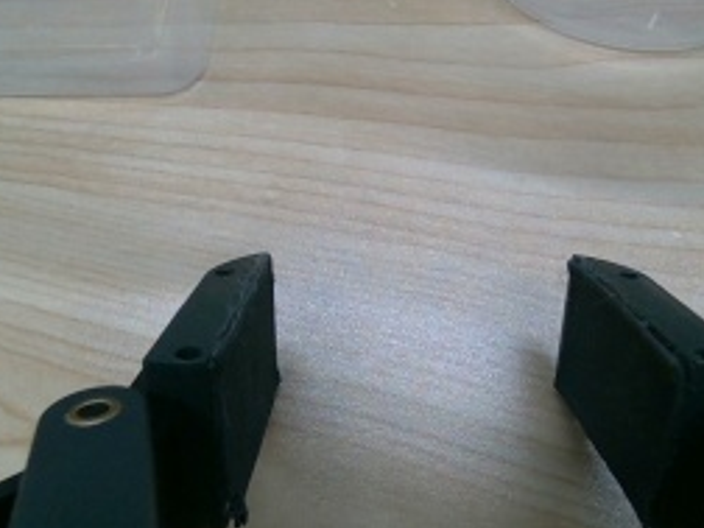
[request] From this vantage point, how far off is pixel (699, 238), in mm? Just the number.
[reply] 122
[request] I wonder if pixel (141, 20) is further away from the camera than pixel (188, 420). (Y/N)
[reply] Y.
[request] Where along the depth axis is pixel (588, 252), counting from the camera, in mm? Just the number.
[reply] 121
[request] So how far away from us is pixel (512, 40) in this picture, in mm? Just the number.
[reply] 153
